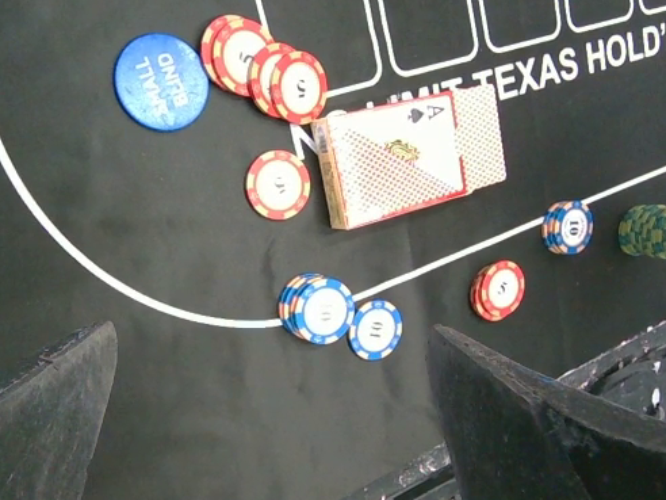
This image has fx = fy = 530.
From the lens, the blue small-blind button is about 27.5 centimetres away.
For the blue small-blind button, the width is 4.8 centimetres.
